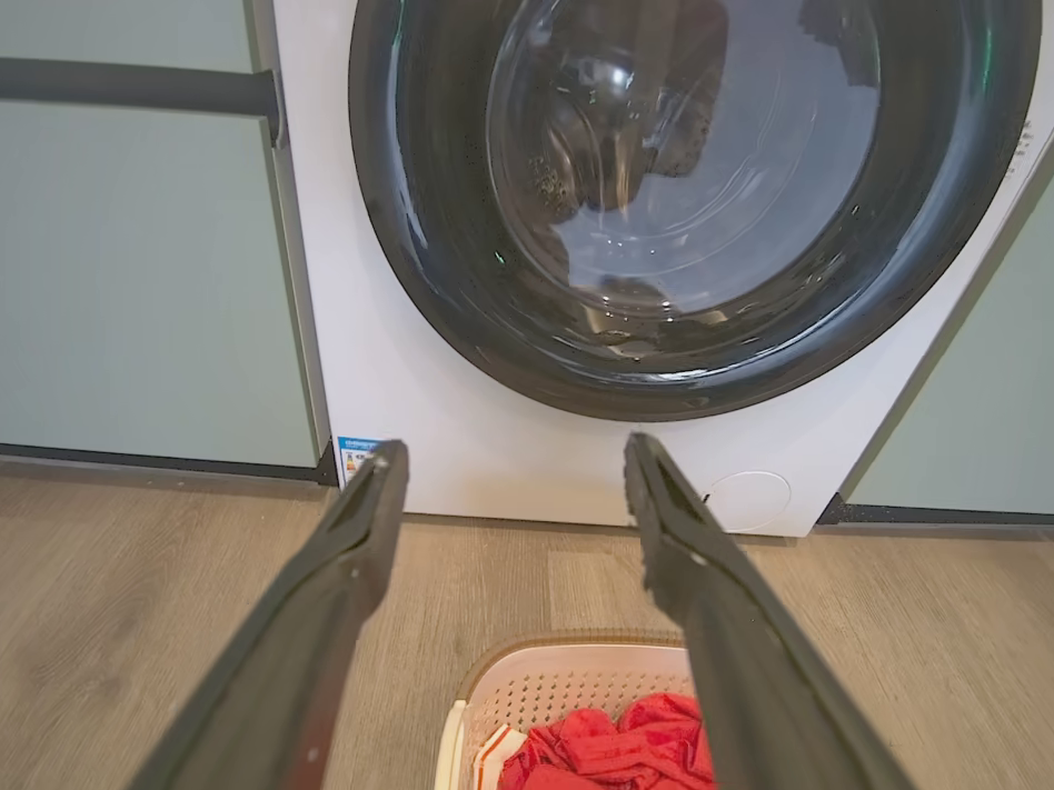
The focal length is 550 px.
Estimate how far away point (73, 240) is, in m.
0.471
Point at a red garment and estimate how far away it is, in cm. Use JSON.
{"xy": [639, 759], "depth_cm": 43.7}
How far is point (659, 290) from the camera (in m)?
0.506
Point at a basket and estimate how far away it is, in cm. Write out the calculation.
Pixel: (546, 676)
Edge pixels: (440, 745), (669, 636)
Apparent size = √((669 - 440)² + (745 - 636)²) = 254 px
Actual size ≈ 19.7 cm
Distance from the camera = focal length · actual size / apparent size = 550 · 19.7 / 254 = 42.7 cm
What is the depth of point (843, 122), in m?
0.416
